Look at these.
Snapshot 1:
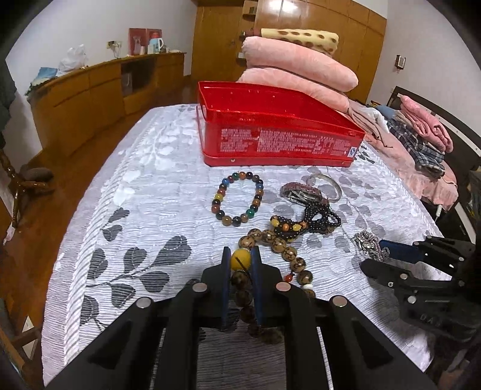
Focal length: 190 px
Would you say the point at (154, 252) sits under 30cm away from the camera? Yes.
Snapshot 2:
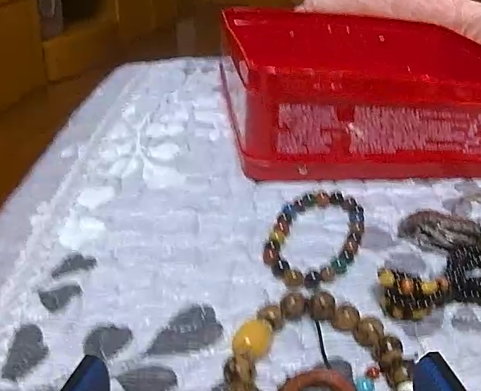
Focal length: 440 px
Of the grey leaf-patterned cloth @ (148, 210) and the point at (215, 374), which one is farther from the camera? The grey leaf-patterned cloth @ (148, 210).
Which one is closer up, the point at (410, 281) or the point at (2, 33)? The point at (410, 281).
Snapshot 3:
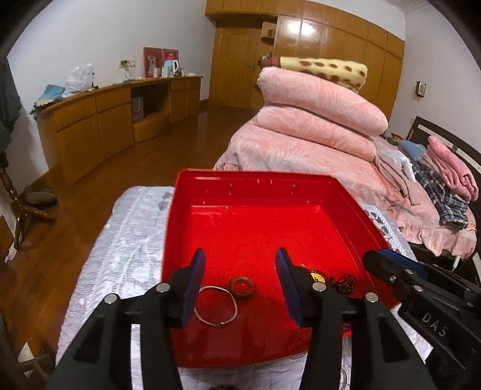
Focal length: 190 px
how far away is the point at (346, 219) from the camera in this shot 25cm.
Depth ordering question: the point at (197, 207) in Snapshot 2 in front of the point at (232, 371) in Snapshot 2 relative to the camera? No.
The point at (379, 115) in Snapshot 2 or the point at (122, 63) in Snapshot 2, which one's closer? The point at (379, 115) in Snapshot 2.
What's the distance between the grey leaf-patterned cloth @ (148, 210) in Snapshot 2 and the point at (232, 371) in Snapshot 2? 11cm.
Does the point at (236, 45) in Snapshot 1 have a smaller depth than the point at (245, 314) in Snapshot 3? No.
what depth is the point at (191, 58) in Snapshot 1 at 281cm.
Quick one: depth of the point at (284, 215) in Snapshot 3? 29cm.
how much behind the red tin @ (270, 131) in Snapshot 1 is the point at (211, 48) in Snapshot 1 245cm.
